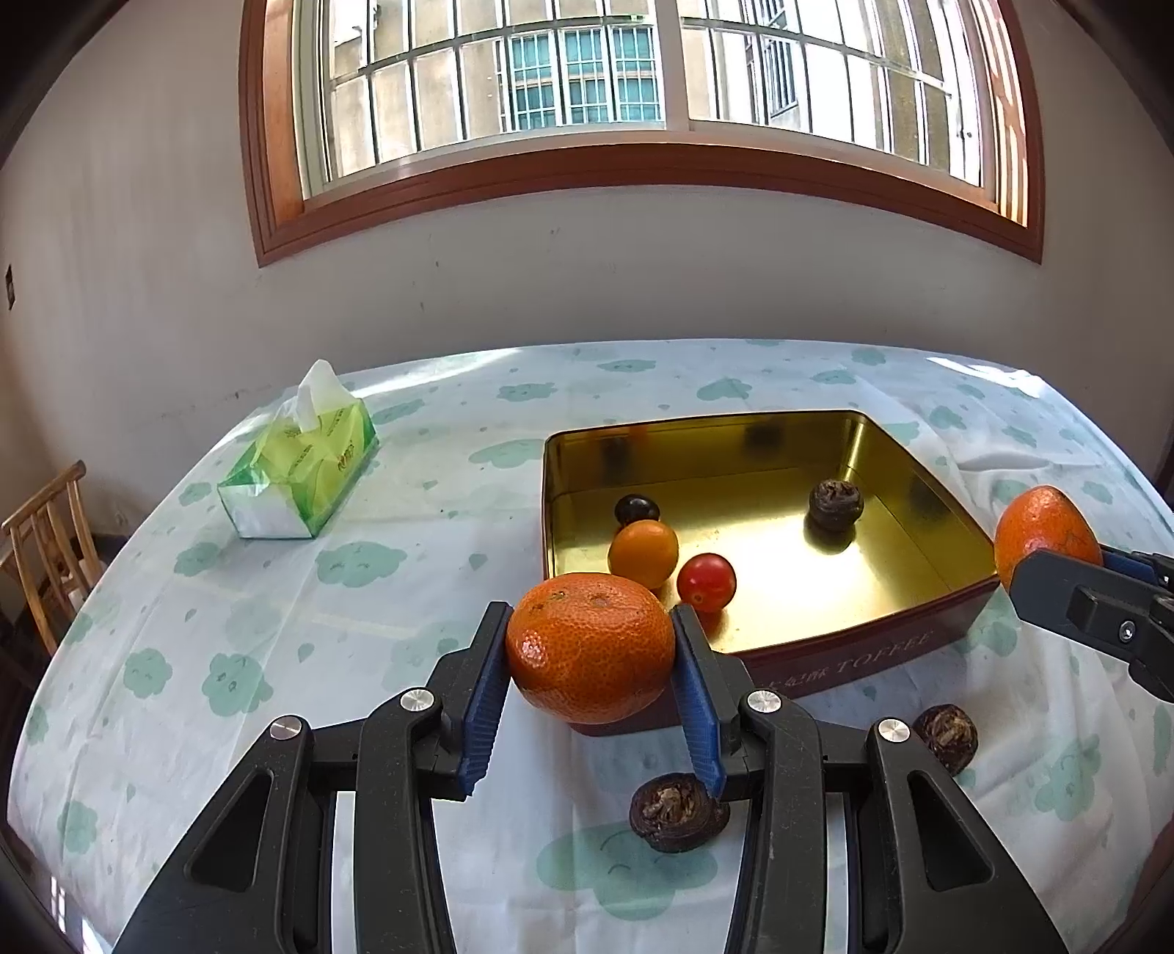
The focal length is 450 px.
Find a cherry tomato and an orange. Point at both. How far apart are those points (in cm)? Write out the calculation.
Cherry tomato: pixel (706, 584), depth ≈ 21.1 cm
Orange: pixel (588, 641), depth ≈ 9.4 cm
Difference across the image ≈ 5.8 cm
Depth difference = 21.1 − 9.4 = 11.7 cm
Distance = √(difference across the image² + depth difference²) = √(5.8² + 11.7²) = 13.1 cm
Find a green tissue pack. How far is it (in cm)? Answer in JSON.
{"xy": [299, 468], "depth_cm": 28.5}
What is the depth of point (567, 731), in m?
0.177
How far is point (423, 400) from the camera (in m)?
0.478
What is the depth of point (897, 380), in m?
0.455
